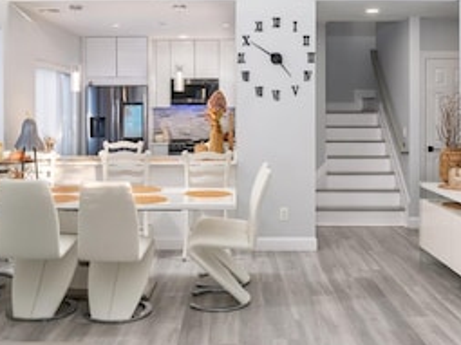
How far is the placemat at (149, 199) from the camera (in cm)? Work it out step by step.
Edges: (134, 199), (167, 199)
Real size: about 25.2 cm
Size in the image = 167 - 134 = 33 px
Focal length: about 570 px
Depth = focal length * real size / size in the image = 570 * 25.2 / 33 = 435.3 cm
